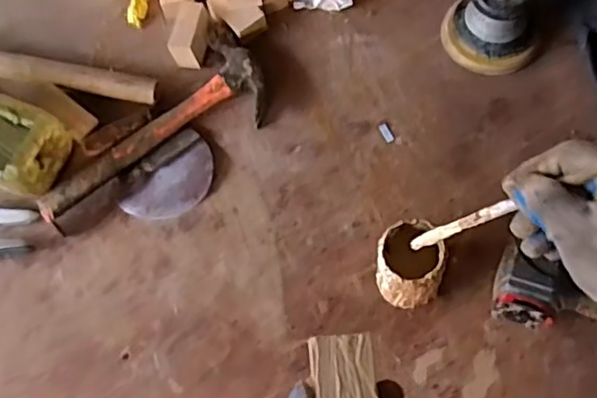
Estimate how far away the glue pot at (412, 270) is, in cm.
62.2
